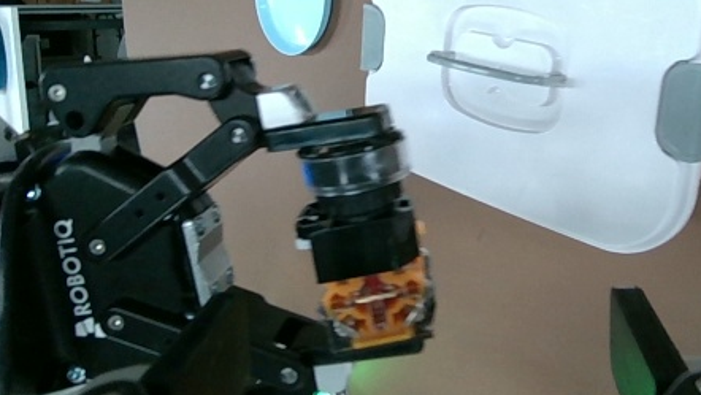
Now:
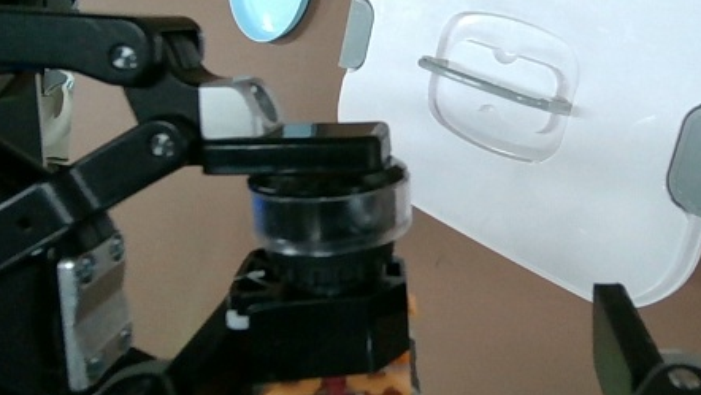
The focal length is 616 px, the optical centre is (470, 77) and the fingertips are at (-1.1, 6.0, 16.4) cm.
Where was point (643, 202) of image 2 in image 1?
[637, 156]
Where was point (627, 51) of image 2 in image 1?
[607, 23]
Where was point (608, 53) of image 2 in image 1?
[591, 26]
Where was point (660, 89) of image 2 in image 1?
[640, 53]
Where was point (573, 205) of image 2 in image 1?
[578, 166]
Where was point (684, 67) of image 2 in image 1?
[658, 30]
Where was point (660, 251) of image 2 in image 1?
[658, 197]
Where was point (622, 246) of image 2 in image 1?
[624, 197]
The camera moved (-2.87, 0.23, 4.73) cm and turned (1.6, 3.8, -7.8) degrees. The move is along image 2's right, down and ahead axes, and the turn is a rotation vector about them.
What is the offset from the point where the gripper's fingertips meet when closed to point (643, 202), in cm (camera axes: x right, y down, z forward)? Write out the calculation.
In image 1: (637, 156)
Lens distortion: small
With the camera's turn undone = (637, 156) rotated by (-1.6, -3.8, 7.8) degrees = (581, 191)
Disparity in x = 581 - 643 = -62 px
Pixels from centre = 581 - 470 = 111 px
Depth = (focal length × move right - pixels from centre × move ahead) / disparity = (616 × (-2.87) - 111 × 4.73) / (-62) = (-1767.92 - 525.03) / (-62) = -2292.95 / (-62) = 37.0 cm
Right of the camera = (x - centre x) × depth / focal length = (643 - 470) × 37.0 / 616 = 10.4 cm
Down from the camera = (y - centre y) × depth / focal length = (202 - 77) × 37.0 / 616 = 7.5 cm
From the fingertips = (right, down, depth) - fingertips = (10.4, 7.5, 37.0) - (-1.1, 6.0, 16.4) = (11.5, 1.5, 20.6) cm
Between the fingers? no
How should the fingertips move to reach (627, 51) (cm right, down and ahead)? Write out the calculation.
In image 1: (607, 23)
Lens distortion: small
With the camera's turn undone = (607, 23) rotated by (-1.6, -3.8, 7.8) degrees = (569, 57)
Disparity in x = 569 - 627 = -58 px
Pixels from centre = 569 - 470 = 99 px
Depth = (focal length × move right - pixels from centre × move ahead) / disparity = (616 × (-2.87) - 99 × 4.73) / (-58) = (-1767.92 - 468.27) / (-58) = -2236.19 / (-58) = 38.6 cm
Right of the camera = (x - centre x) × depth / focal length = (627 - 470) × 38.6 / 616 = 9.8 cm
Down from the camera = (y - centre y) × depth / focal length = (51 - 77) × 38.6 / 616 = -1.6 cm
From the fingertips = (right, down, depth) - fingertips = (9.8, -1.6, 38.6) - (-1.1, 6.0, 16.4) = (10.9, -7.6, 22.2) cm
Between the fingers? no
